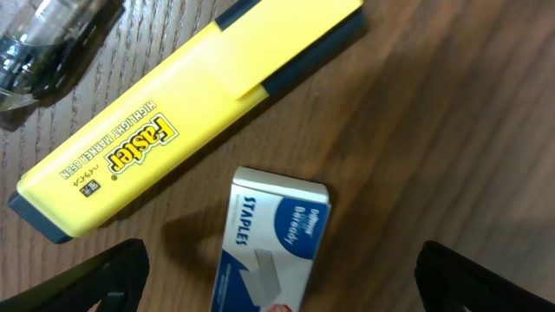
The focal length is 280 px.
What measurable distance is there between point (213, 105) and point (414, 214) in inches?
3.32

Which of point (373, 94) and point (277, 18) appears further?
point (373, 94)

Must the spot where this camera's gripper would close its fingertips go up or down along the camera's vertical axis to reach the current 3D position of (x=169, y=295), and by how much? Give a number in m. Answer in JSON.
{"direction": "down", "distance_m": 0.023}

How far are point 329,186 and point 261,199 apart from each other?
28mm

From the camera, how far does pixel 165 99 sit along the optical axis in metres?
0.076

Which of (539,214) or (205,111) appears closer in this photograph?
(205,111)

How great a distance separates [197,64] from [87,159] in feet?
0.138

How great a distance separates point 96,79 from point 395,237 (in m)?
0.118

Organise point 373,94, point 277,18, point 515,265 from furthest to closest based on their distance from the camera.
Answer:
point 515,265
point 373,94
point 277,18

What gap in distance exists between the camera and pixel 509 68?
9.2cm

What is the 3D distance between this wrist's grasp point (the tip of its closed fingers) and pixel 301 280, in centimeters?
1.1

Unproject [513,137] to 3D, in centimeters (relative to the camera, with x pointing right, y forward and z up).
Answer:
(8.4, 10.0, 0.7)

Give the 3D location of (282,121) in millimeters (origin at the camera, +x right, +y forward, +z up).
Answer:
(1, 93, 11)

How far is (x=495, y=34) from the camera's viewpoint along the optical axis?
0.088 metres

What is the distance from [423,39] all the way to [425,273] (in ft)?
0.247

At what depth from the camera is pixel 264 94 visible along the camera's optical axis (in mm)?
78

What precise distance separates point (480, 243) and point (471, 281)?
56 mm

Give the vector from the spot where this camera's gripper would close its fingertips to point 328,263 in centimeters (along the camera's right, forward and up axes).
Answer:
(2.0, 1.7, -0.9)

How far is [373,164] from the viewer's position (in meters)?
0.100

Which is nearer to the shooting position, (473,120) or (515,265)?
(473,120)

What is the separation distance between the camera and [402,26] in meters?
0.086

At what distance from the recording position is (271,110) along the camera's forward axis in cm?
9.2

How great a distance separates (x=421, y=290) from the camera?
94 mm

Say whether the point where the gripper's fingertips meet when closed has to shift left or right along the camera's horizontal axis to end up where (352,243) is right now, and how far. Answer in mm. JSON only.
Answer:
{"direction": "right", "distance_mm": 29}

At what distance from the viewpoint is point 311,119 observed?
93 mm

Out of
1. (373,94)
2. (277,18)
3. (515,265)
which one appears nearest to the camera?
(277,18)

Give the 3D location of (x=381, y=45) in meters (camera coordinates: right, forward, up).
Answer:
(0.032, 0.087, 0.035)
